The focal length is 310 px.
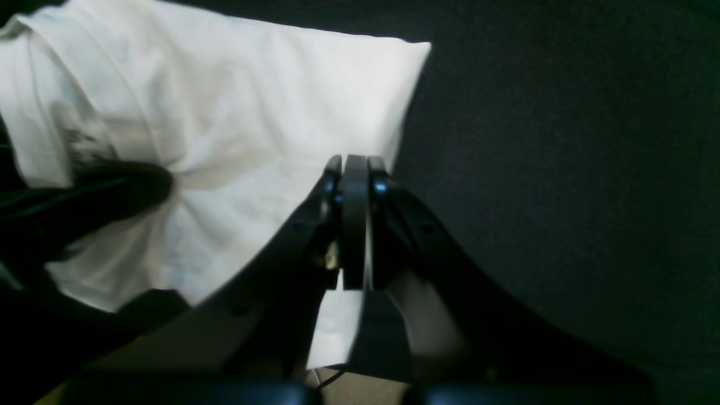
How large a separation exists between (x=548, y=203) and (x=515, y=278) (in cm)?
5.5

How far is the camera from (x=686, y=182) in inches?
7.17

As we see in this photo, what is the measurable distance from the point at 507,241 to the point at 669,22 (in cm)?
15.1

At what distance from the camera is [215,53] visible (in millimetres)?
191

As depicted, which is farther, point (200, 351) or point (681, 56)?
point (681, 56)

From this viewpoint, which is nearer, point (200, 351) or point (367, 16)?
point (200, 351)

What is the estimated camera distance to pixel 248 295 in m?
0.061

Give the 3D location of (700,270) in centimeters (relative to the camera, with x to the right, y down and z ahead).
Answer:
(21.3, 4.3, 19.0)

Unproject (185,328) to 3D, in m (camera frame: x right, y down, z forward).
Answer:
(-0.030, 0.021, 0.053)

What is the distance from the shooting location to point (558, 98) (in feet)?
0.608

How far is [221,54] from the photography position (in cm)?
19.1

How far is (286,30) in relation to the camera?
0.192 m

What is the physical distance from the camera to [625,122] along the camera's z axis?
0.182 meters

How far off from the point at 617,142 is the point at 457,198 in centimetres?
9.9

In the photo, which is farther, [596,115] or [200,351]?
[596,115]

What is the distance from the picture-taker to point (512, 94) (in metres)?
0.189

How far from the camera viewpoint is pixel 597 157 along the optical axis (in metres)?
0.188

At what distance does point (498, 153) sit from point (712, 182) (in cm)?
12.5

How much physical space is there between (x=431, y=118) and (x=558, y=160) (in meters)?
0.083

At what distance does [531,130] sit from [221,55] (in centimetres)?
19.8

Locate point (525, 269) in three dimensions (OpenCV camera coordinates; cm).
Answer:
(11.1, 4.5, 20.7)
